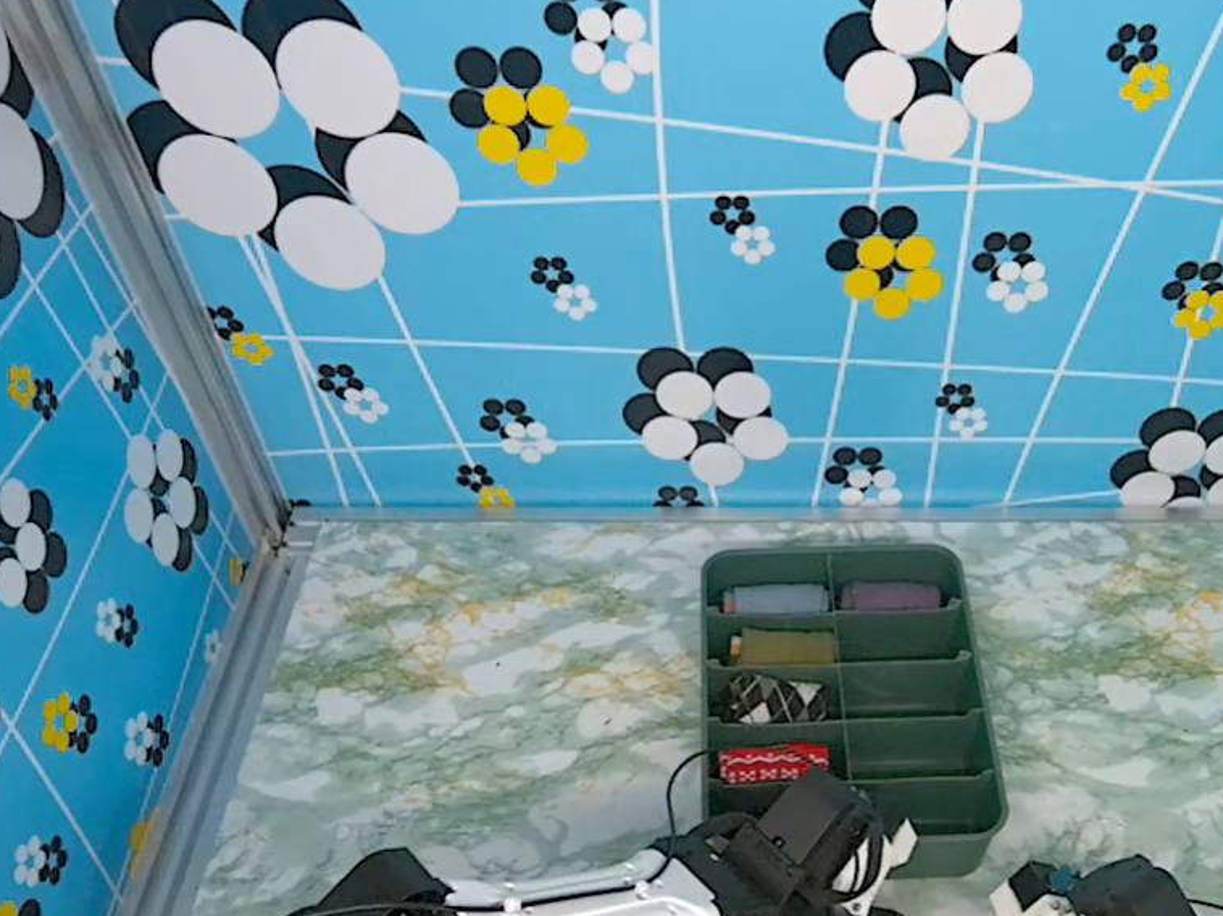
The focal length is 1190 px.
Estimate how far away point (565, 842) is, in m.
0.99
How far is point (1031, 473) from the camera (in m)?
1.22
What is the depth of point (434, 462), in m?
1.22
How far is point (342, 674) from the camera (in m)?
1.10
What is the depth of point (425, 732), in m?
1.06
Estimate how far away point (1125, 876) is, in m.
0.73
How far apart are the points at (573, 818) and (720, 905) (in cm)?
38.5
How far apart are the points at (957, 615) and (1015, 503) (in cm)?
26.1
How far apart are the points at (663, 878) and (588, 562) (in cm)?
59.7
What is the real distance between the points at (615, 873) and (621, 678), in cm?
49.1
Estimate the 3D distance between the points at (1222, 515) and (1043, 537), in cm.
20.9
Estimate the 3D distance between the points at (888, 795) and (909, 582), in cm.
22.0
